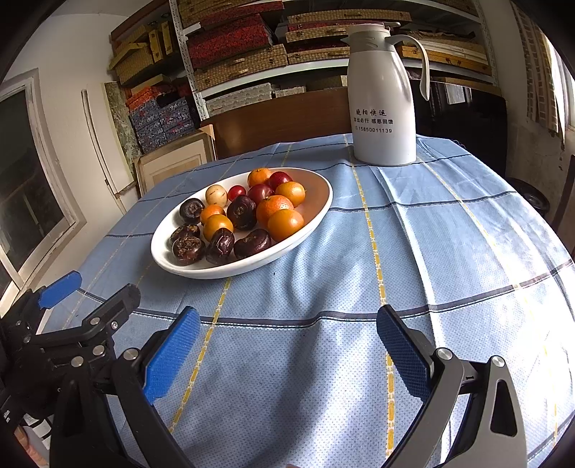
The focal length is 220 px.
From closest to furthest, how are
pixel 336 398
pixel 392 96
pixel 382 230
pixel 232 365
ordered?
pixel 336 398 < pixel 232 365 < pixel 382 230 < pixel 392 96

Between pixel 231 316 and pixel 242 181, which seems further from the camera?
pixel 242 181

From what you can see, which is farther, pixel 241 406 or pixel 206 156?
pixel 206 156

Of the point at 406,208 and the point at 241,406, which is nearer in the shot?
the point at 241,406

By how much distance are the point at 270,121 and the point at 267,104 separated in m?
0.097

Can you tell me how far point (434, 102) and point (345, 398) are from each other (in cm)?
148.6

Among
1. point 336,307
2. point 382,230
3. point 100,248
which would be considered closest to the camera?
point 336,307

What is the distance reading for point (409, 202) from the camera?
274 mm

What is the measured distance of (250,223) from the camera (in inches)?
10.88

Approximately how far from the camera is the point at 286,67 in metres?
0.891

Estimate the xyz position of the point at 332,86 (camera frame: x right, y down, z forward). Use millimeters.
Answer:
(242, -872, 976)

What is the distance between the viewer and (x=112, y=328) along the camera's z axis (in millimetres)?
92

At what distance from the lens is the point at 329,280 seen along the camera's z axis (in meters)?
0.204

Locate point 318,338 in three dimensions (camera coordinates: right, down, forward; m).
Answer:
(0.023, 0.071, 0.159)

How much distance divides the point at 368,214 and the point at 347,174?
136 mm

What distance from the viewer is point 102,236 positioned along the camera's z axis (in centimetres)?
101.9

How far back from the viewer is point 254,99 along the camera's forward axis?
104.7cm

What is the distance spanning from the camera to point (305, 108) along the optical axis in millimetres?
1019

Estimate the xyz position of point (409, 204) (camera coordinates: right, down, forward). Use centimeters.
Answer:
(16.7, -5.6, 27.0)

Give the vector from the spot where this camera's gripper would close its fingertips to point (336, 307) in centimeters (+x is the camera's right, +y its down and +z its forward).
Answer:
(3.8, 1.6, 4.9)

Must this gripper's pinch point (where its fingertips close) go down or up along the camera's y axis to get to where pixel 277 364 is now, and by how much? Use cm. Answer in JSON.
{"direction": "down", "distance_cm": 5.3}

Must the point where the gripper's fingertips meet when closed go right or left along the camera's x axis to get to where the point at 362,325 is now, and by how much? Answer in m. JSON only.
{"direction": "right", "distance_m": 0.056}

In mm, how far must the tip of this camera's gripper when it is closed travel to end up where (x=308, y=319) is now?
55

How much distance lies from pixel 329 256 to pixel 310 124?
106.6 centimetres

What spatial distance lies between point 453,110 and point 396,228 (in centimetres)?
130.9

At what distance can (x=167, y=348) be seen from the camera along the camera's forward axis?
0.226 ft

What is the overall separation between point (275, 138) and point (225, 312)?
3.713 ft
